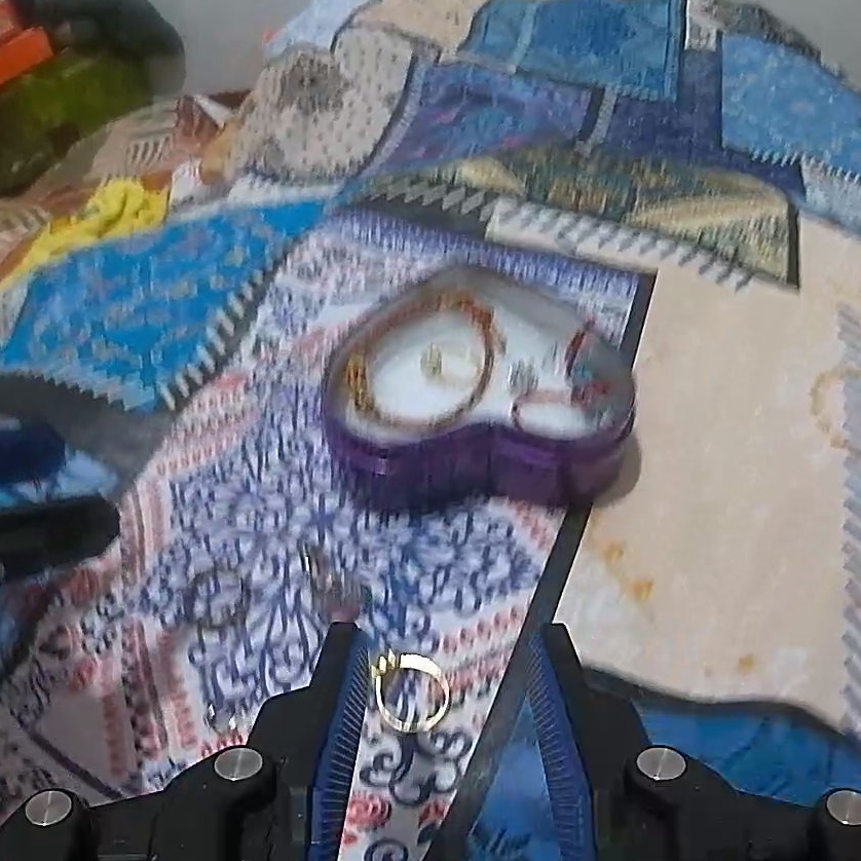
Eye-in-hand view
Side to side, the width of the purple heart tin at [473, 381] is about 9.9 cm.
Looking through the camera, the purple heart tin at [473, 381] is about 21.1 cm away.
